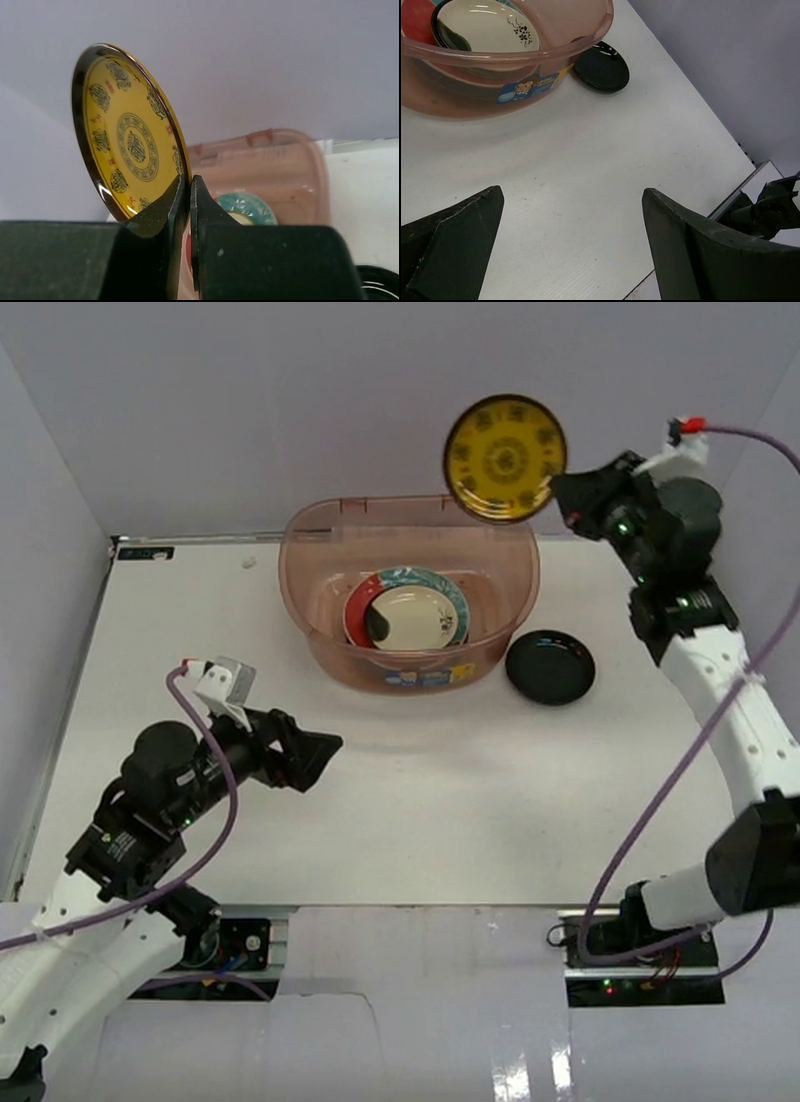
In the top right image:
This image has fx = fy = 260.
Along the tool axis, the bin seen at column 452, row 94 sits beyond the tool tip by 247 mm.
For alignment with the bin seen at column 452, row 94, the direction of travel is left.
